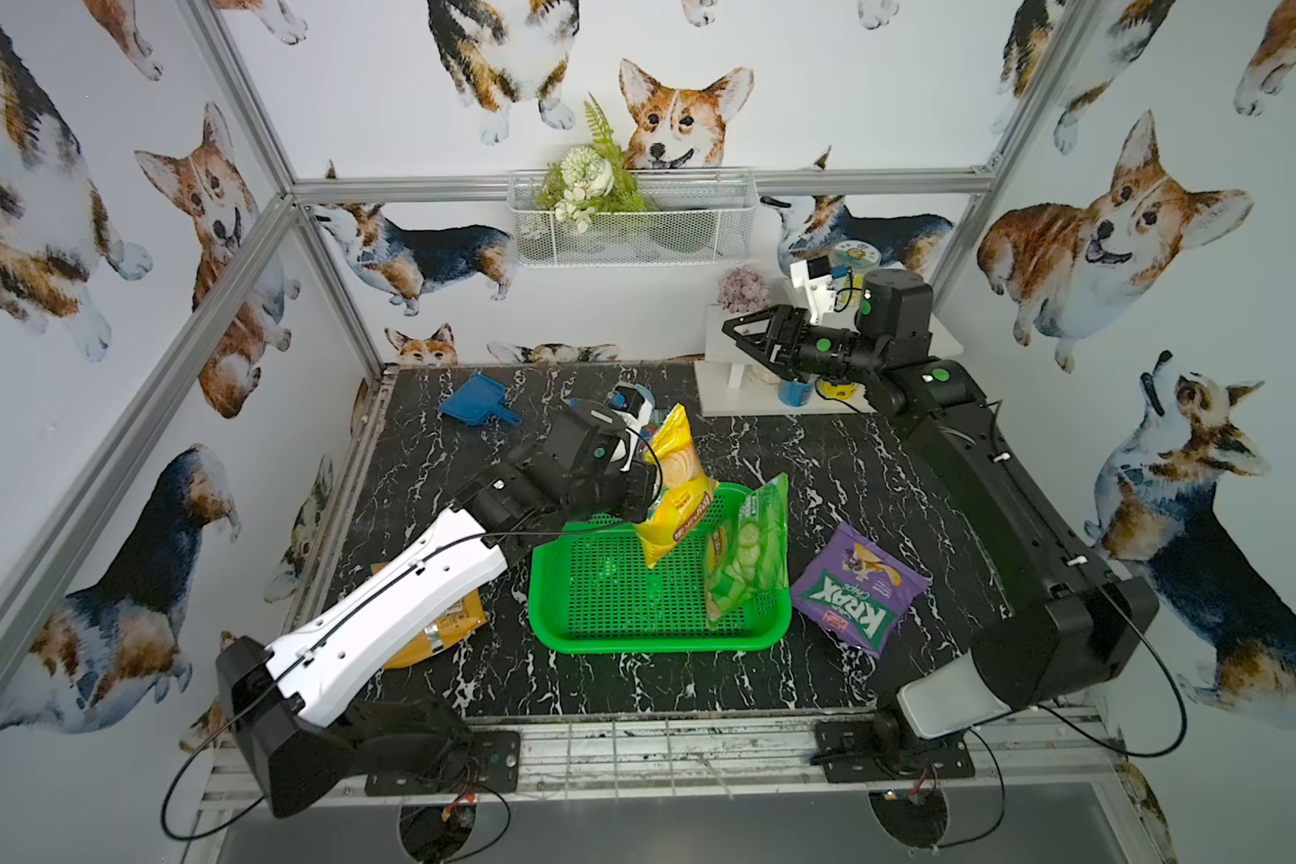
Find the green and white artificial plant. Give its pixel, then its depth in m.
(592, 179), 0.792 m
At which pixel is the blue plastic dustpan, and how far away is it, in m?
(481, 399), 1.197 m
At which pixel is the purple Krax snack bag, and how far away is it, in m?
(859, 591), 0.872 m
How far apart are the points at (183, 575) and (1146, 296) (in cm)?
128.5
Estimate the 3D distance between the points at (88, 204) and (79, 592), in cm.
40.3
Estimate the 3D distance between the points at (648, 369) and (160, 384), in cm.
84.1
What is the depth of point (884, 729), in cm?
67.8
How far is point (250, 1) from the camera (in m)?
0.752
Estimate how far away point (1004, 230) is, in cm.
96.8
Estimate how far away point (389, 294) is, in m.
1.129
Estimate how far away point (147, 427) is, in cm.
61.9
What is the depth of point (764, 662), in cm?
83.5
